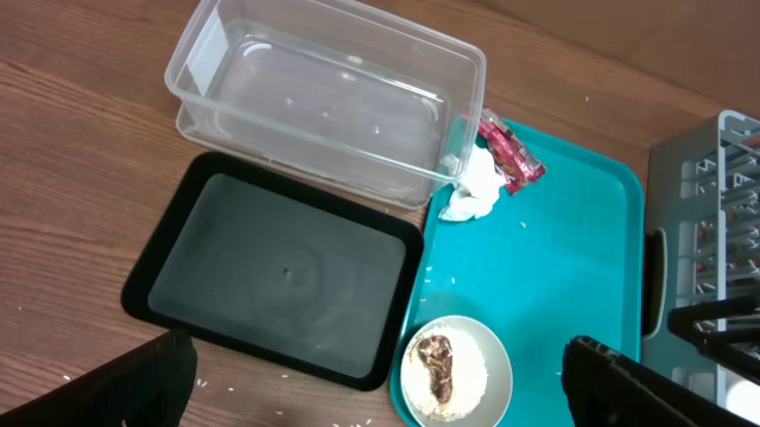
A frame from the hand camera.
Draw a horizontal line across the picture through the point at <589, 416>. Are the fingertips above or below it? above
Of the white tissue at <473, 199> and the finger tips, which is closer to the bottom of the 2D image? the finger tips
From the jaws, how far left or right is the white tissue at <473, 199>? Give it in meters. 0.113 m right
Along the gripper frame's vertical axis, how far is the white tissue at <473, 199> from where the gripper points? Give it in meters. 0.121 m down
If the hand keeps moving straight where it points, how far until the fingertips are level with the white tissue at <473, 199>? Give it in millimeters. about 365 mm
